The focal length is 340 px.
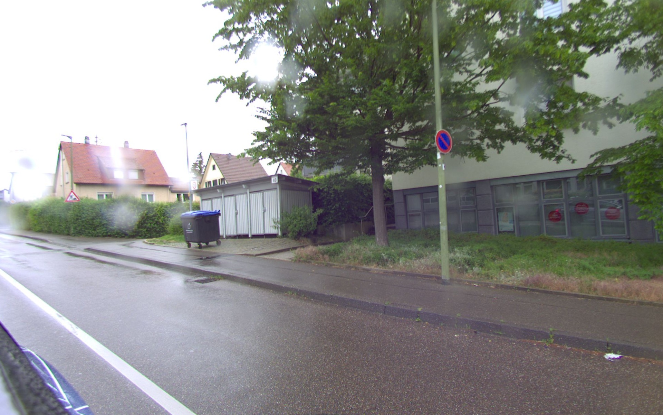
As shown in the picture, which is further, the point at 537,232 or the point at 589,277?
the point at 537,232

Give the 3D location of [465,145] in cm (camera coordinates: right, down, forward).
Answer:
(301, -127, 743)

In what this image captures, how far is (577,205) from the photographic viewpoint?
10041mm

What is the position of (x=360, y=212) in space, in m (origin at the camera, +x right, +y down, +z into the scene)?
(1.44, 0.27, 14.45)

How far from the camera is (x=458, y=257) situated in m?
6.99

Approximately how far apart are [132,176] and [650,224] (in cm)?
4584

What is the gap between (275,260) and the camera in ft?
30.2

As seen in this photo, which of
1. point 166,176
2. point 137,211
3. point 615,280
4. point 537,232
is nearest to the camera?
point 615,280

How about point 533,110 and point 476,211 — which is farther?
point 476,211

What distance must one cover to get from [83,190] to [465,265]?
42721mm

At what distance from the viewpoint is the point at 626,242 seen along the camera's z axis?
8399mm

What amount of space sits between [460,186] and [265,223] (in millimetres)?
7178

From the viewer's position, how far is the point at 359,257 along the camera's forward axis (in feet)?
26.7

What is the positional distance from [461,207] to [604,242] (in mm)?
4177

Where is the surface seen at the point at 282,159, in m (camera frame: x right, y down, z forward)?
(-1.53, -1.58, 12.06)

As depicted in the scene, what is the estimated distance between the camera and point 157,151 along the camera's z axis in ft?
167

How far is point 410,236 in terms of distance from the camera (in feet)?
37.1

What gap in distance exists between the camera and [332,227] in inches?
540

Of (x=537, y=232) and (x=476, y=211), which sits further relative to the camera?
(x=476, y=211)

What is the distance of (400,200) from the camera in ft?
43.9

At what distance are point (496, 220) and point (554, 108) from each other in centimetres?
558

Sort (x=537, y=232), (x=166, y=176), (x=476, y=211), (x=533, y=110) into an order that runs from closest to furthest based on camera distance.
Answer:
(x=533, y=110), (x=537, y=232), (x=476, y=211), (x=166, y=176)

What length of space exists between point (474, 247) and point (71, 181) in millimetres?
43801
